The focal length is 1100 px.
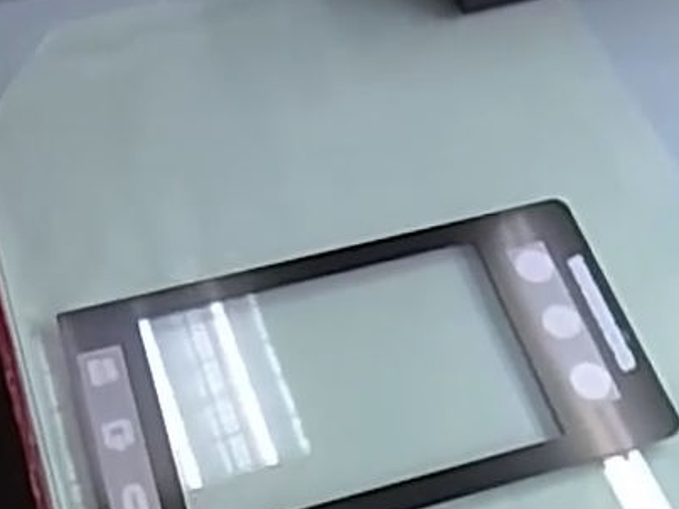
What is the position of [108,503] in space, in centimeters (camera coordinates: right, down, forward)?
(-7.5, 8.0, 35.7)

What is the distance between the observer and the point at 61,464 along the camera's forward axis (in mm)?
370

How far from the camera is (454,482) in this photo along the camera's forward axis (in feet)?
1.229

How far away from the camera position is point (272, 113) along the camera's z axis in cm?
47.3

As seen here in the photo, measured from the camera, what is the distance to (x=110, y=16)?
470 millimetres

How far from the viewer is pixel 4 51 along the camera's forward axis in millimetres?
452

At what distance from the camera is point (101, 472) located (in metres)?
0.362

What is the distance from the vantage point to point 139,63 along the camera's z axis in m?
0.466

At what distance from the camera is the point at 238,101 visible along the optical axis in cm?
47.2

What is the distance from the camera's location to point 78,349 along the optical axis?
380 mm
